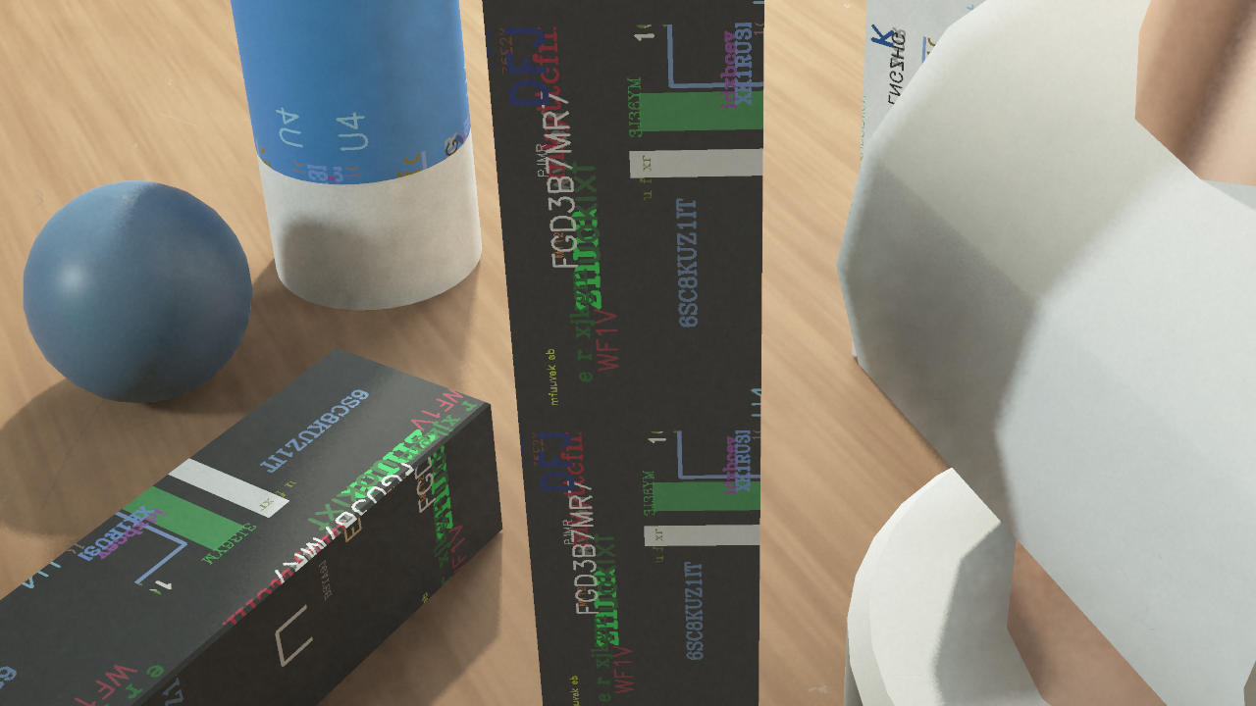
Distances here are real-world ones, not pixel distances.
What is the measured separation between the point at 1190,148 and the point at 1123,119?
0.016m

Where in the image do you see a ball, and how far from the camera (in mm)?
(137, 291), 436 mm

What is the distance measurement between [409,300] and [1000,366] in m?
0.249

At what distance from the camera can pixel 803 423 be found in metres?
0.455

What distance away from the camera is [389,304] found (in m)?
0.505

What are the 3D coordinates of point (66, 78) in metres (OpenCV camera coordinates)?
(-0.197, -0.096, 0.636)

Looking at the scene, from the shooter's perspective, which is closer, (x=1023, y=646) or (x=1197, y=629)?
(x=1197, y=629)

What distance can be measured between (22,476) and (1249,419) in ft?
1.022

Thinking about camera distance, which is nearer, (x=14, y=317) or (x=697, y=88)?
(x=697, y=88)

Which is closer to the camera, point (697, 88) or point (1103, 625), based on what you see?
point (697, 88)

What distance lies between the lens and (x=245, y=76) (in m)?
0.484

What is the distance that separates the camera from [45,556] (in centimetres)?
42.2

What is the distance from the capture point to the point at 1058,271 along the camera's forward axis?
27.7cm

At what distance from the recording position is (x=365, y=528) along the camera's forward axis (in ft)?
1.230

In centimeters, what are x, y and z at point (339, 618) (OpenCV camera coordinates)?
(-6.0, 5.5, 37.6)

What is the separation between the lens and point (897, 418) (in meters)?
0.455

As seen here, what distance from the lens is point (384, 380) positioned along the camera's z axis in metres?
0.410

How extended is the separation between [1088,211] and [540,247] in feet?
0.276
